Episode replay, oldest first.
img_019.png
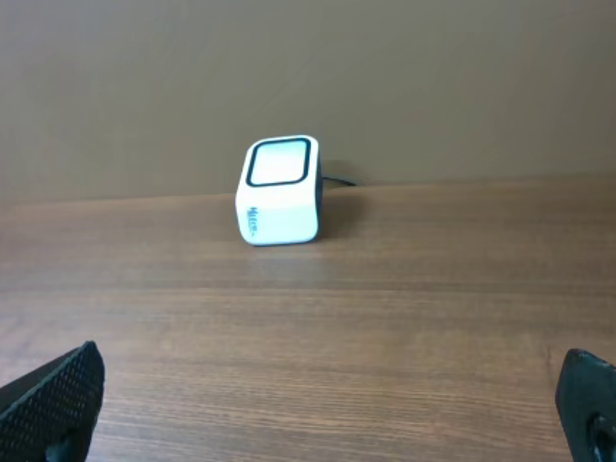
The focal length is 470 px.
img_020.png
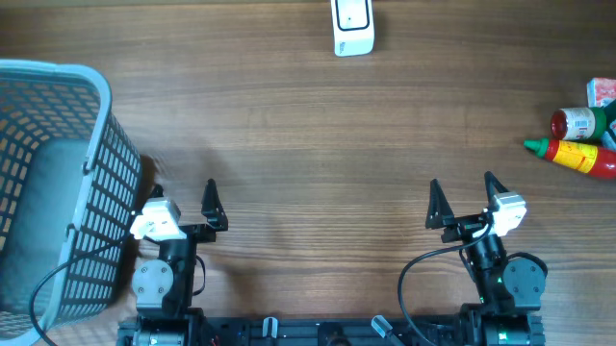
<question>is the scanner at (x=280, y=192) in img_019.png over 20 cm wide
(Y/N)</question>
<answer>N.</answer>
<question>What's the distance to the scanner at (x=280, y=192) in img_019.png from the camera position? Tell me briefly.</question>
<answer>Estimated at 50.8 cm.</answer>
